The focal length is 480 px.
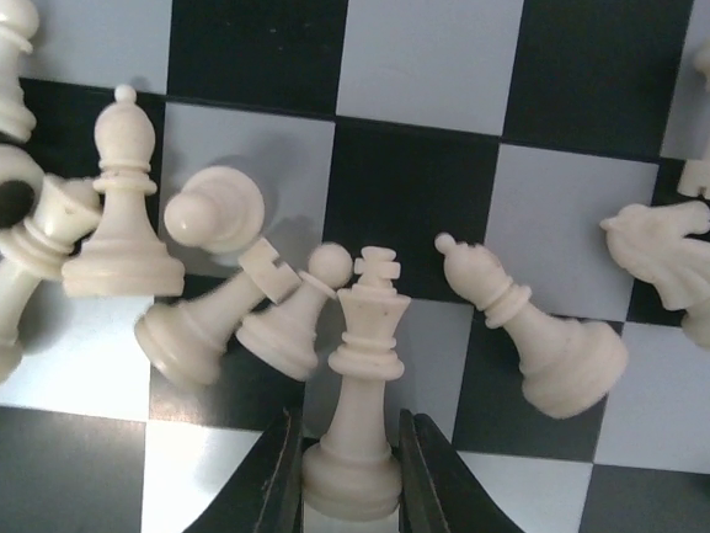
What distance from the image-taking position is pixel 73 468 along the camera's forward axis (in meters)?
0.097

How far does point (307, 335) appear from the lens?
0.278 feet

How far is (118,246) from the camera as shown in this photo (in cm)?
7.7

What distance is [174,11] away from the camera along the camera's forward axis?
0.281 feet

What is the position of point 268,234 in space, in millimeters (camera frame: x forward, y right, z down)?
(92, -17, -6)

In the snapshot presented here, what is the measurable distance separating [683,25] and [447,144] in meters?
0.049

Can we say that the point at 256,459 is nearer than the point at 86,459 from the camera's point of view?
Yes

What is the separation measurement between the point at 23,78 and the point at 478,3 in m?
0.084

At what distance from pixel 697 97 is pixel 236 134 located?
87 mm

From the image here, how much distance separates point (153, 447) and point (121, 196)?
52 mm

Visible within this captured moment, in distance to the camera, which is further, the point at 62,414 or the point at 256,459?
the point at 62,414

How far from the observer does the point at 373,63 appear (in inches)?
3.50

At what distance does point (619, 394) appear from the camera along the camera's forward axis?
0.102 m

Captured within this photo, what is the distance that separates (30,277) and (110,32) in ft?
0.152

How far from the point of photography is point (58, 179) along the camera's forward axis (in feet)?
0.268

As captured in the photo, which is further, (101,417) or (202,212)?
(101,417)

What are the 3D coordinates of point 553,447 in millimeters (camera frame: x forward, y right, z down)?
(103, 42, 38)

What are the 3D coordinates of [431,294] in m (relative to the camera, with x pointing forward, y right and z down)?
(0.096, 0.015, 0.006)

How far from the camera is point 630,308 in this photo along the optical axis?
0.325ft

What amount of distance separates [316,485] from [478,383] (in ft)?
0.127

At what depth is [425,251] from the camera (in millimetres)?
95
